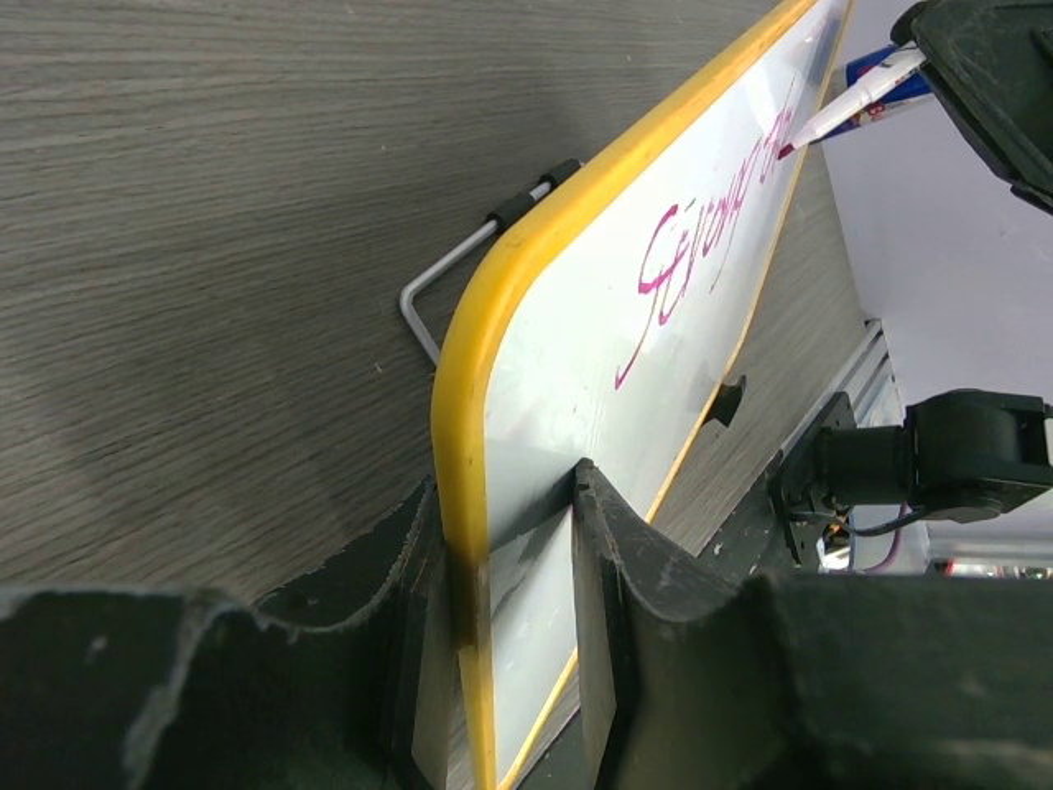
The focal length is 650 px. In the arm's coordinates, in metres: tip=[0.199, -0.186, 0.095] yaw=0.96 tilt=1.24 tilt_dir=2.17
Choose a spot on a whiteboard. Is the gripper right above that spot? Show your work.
Whiteboard: pixel (598, 329)
Going straight down, the gripper lands at: (322, 493)
Offset right in the picture ≈ -0.014 m, ignoring height (the point only appears right of the landing spot because of the viewpoint)
Offset up in the picture ≈ 0.025 m
Picture right, in the arm's axes = (cos(yaw), sin(yaw)) = (cos(0.96), sin(0.96)) = (0.574, 0.819)
Picture up, in the arm's axes = (-sin(yaw), cos(yaw)) = (-0.819, 0.574)
Move = offset right · picture right + offset up · picture up = -0.014 · (0.574, 0.819) + 0.025 · (-0.819, 0.574) = (-0.029, 0.003) m
Goal = tip + move = (0.199, -0.186) + (-0.029, 0.003) = (0.170, -0.183) m
Distance to move = √((-0.029)² + 0.003²) = 0.029 m
Lined up (within 0.02 m)? 0.029 ≥ 0.02, so no
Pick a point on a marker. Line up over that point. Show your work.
Marker: pixel (900, 65)
Going straight down, the gripper lands at: (322, 493)
Offset right in the picture ≈ 0.128 m
Offset up in the picture ≈ 0.150 m
Picture right, in the arm's axes = (cos(yaw), sin(yaw)) = (cos(0.96), sin(0.96)) = (0.574, 0.819)
Picture up, in the arm's axes = (-sin(yaw), cos(yaw)) = (-0.819, 0.574)
Move = offset right · picture right + offset up · picture up = 0.128 · (0.574, 0.819) + 0.150 · (-0.819, 0.574) = (-0.049, 0.191) m
Goal = tip + move = (0.199, -0.186) + (-0.049, 0.191) = (0.150, 0.005) m
Distance to move = √((-0.049)² + 0.191²) = 0.197 m
Lined up before the move (within 0.02 m)? 0.197 ≥ 0.02, so no
